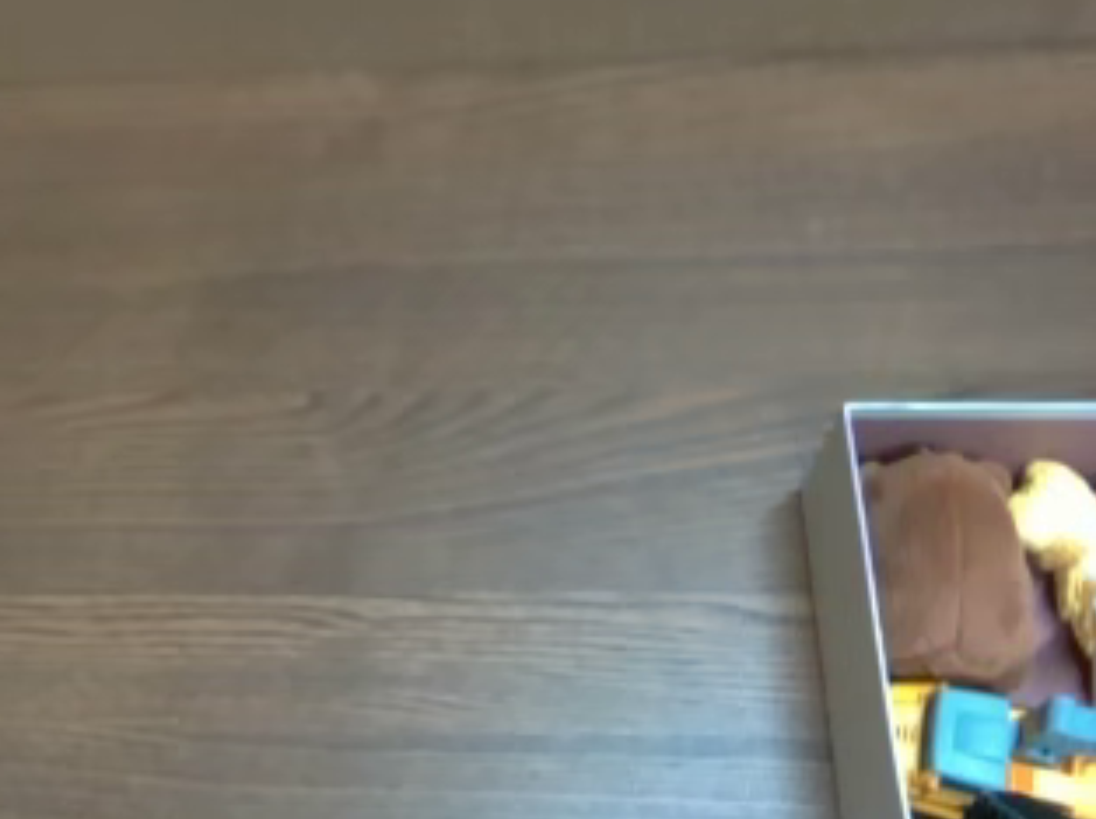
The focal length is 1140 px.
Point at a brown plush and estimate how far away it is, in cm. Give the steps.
Position in the image: (957, 624)
Edges: (930, 451), (973, 685)
Size in the image = √((973 − 930)² + (685 − 451)²) = 238 px
True size ≈ 10.3 cm
Distance = focal length × true size ÷ size in the image = 1140 × 10.3 ÷ 238 = 49.3 cm
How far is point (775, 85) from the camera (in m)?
0.725
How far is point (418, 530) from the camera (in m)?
0.601
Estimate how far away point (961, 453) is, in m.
0.540
